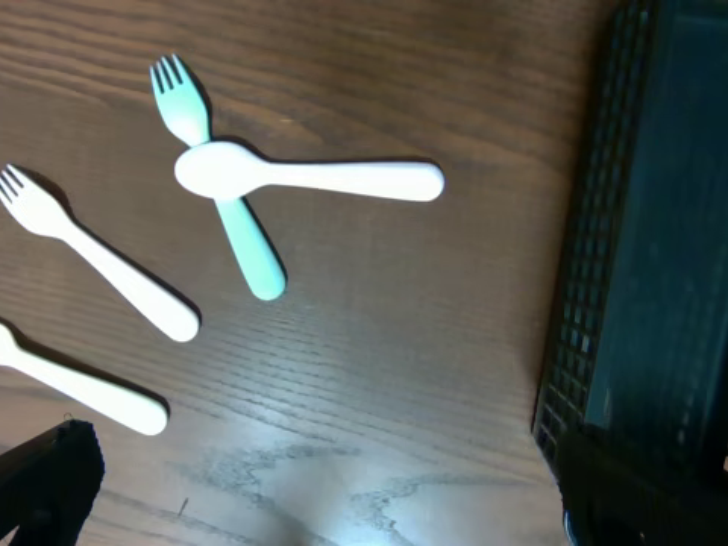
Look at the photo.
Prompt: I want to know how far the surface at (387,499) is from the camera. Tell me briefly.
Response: It's roughly 31.2 cm from the lens.

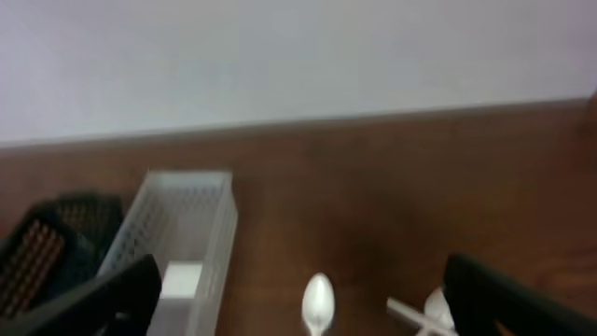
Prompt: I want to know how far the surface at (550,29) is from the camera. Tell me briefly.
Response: It's roughly 49.3 cm from the lens.

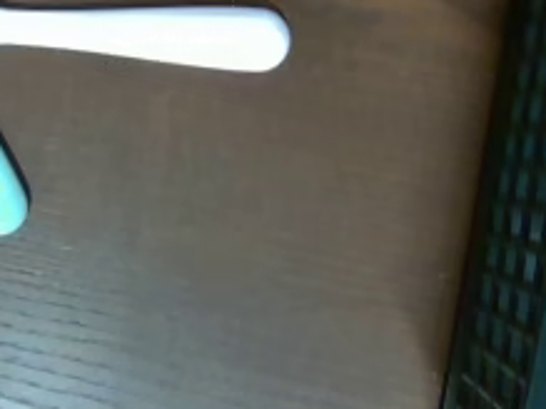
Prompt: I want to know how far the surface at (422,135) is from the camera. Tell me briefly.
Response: It's roughly 31.2 cm from the lens.

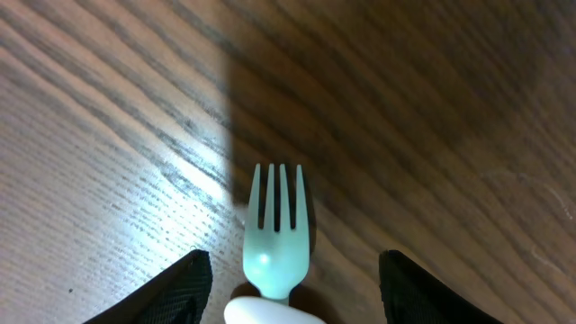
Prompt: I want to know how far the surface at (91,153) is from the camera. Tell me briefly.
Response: It's roughly 10.8 cm from the lens.

